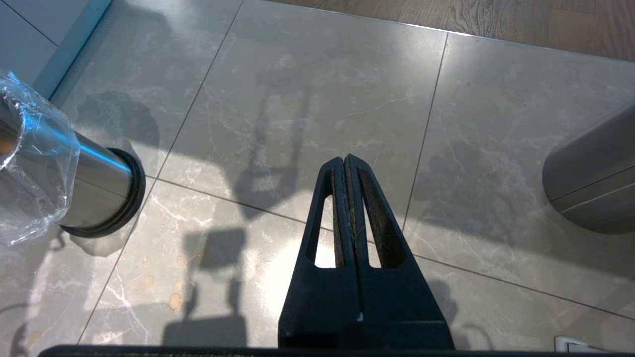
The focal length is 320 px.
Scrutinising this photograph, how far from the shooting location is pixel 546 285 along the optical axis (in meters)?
0.620

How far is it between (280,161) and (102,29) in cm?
68.7

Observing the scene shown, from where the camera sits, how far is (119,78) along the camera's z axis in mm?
860

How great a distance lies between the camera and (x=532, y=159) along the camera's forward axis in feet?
2.295

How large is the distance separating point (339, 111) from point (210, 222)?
40.5 cm

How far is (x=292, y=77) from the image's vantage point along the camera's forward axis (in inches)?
32.41

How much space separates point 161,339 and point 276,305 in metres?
0.220

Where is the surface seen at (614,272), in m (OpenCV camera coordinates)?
(0.574, 0.177, 0.618)

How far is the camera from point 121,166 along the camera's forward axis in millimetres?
720

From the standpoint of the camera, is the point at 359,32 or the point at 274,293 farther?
the point at 359,32

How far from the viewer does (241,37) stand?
87.3 cm

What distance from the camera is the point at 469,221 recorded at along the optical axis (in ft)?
2.197

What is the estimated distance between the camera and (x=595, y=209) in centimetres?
59.8

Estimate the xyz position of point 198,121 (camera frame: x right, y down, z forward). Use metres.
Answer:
(-0.312, -0.154, 0.805)

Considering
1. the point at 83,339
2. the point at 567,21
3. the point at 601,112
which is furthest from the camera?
the point at 567,21

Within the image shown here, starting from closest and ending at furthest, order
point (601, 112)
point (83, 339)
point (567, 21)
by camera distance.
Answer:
1. point (83, 339)
2. point (601, 112)
3. point (567, 21)

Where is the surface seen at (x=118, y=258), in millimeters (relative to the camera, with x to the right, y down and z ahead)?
(-462, 173, 716)

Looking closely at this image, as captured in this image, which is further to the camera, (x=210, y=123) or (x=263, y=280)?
(x=210, y=123)

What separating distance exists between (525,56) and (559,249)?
18.61 inches

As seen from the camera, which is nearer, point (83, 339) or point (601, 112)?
point (83, 339)

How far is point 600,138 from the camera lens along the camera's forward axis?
21.85 inches

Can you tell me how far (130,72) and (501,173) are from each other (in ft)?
3.209

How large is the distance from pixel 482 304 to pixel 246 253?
492 mm
